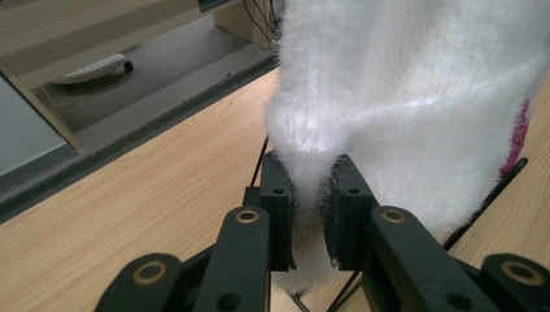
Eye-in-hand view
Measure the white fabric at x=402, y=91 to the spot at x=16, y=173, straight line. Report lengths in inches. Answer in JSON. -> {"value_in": 58.6}
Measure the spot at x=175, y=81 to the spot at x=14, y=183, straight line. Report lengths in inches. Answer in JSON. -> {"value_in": 33.1}
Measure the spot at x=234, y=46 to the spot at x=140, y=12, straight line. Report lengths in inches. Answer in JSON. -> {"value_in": 26.8}
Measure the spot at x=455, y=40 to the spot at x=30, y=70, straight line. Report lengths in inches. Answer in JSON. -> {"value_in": 52.5}
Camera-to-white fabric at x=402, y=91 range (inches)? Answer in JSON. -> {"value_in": 4.5}
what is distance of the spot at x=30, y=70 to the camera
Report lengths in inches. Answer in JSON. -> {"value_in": 39.6}
